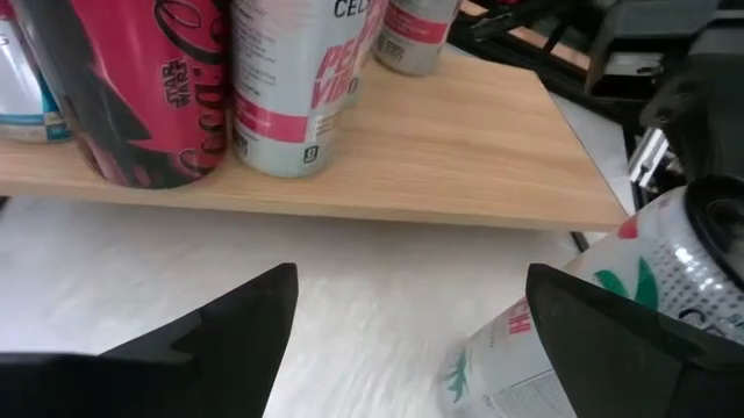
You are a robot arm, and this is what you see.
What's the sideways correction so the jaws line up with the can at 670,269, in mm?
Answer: It comes to 67 millimetres right.
